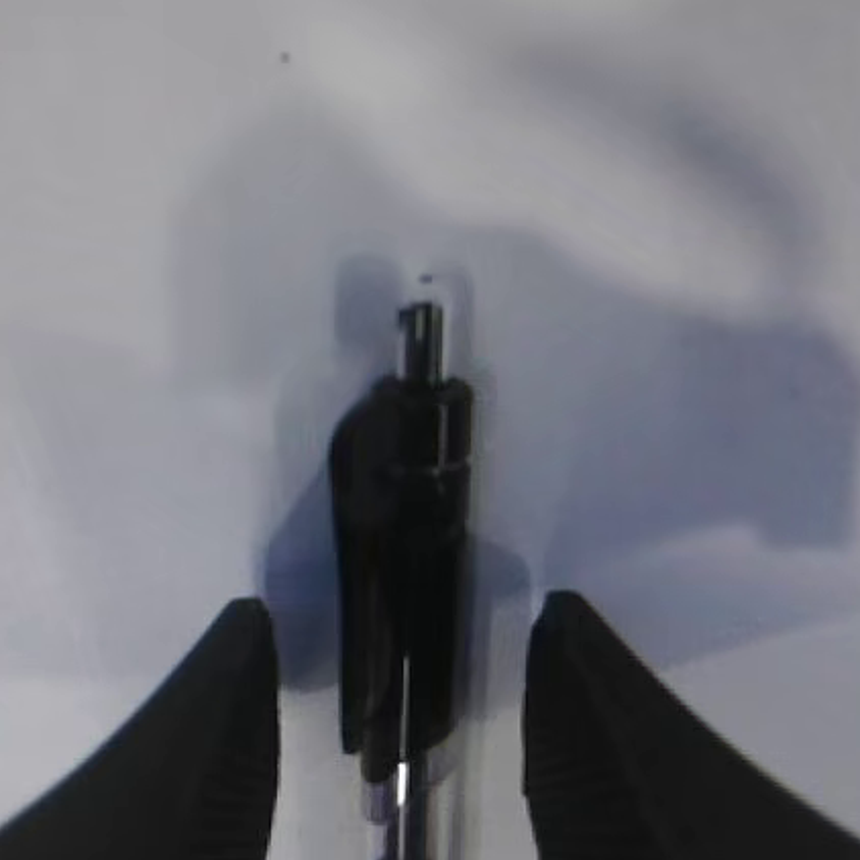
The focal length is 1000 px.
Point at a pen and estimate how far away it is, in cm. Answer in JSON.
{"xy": [402, 449], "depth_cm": 10.8}
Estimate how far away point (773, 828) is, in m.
0.07
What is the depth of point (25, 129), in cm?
10.6
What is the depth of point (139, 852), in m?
0.07
